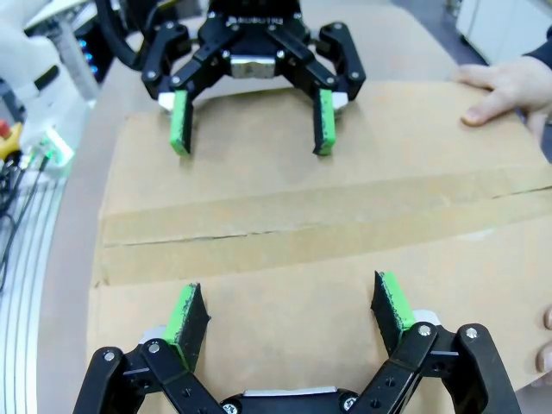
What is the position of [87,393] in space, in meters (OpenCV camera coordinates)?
(-0.056, 0.054, 0.073)

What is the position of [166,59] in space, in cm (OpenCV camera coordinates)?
(-7.4, -11.1, 19.4)

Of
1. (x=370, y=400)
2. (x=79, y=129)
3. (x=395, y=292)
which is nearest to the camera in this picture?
(x=370, y=400)

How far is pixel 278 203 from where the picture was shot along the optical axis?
0.18 m

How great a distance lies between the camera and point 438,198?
169mm

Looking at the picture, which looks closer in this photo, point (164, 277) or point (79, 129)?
point (164, 277)

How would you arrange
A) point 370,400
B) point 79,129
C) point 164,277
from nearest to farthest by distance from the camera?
point 370,400 < point 164,277 < point 79,129

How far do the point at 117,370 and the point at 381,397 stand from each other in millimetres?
79

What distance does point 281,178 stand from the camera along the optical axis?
7.55 inches

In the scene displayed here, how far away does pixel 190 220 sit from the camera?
0.607 feet

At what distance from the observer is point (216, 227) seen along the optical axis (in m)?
0.18

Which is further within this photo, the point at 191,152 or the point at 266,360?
the point at 191,152

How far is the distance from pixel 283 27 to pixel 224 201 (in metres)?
0.13

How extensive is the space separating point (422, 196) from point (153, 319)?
167mm

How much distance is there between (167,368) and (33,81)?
0.60 m

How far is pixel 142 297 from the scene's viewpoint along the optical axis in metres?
0.16

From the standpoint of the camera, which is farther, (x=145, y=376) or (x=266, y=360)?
(x=266, y=360)

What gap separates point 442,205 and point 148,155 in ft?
0.65

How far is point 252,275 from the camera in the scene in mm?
159

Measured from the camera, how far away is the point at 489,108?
0.20 metres

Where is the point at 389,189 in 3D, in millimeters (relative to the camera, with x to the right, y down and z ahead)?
(70, -16, 178)

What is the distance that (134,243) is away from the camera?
180 mm

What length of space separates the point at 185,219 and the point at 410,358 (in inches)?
5.74
